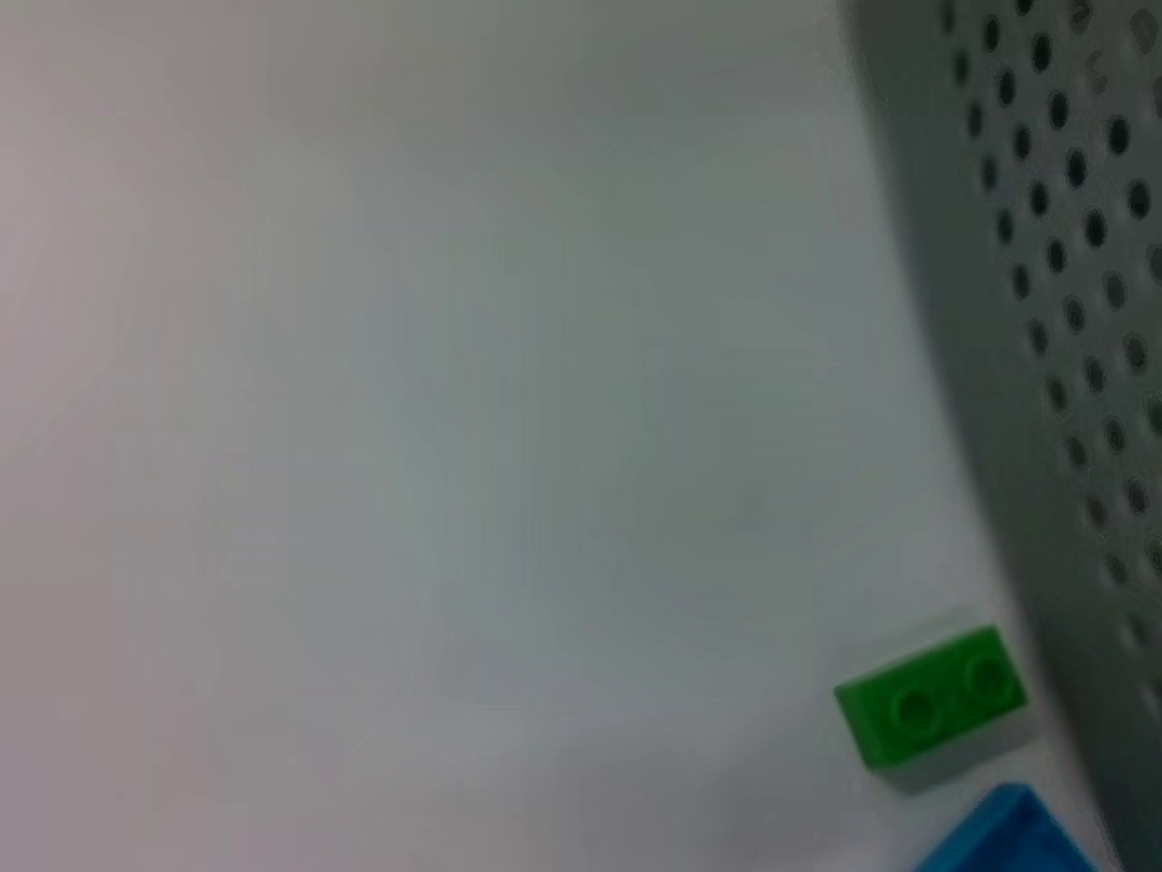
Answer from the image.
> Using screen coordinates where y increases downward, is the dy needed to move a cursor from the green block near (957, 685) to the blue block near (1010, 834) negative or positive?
positive
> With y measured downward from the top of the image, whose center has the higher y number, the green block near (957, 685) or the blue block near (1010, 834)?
the blue block
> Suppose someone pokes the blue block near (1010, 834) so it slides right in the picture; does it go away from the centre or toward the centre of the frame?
away from the centre
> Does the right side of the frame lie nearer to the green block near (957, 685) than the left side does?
yes
